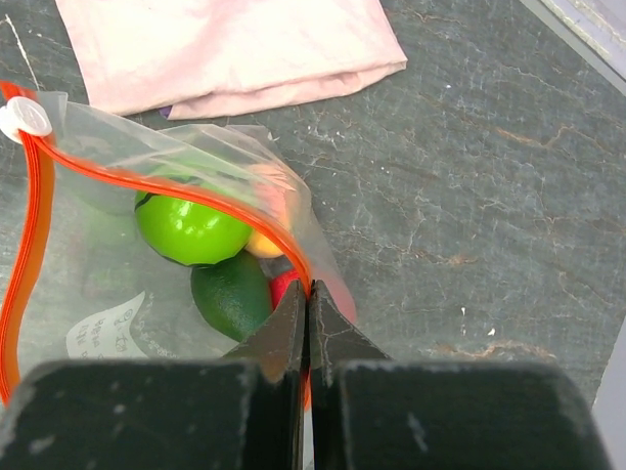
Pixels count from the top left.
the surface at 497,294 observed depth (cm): 46.4
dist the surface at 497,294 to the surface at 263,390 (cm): 48.0
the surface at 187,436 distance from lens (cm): 3.0
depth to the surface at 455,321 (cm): 44.6
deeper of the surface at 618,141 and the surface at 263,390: surface at 618,141
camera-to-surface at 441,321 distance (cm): 44.1
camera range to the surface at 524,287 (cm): 47.6
